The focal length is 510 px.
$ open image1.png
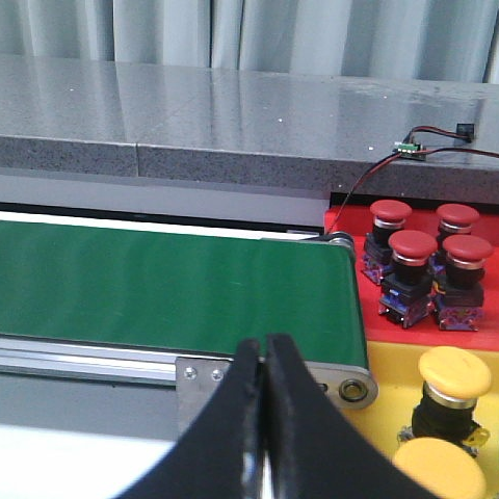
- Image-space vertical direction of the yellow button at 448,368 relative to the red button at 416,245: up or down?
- Down
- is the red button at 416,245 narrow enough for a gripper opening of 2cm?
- No
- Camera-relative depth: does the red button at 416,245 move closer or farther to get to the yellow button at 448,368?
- Closer
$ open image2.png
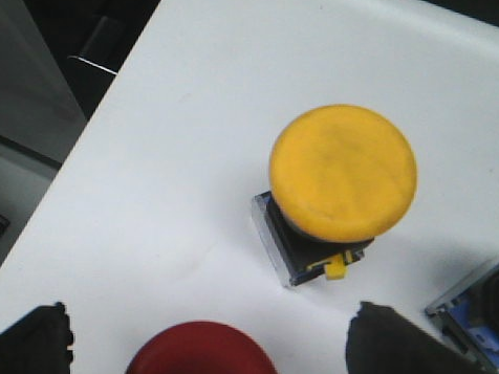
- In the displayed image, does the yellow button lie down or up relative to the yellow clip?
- Up
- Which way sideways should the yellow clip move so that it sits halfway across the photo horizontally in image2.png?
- Left
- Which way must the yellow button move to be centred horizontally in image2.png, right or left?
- Left
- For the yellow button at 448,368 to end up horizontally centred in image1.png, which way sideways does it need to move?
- Left
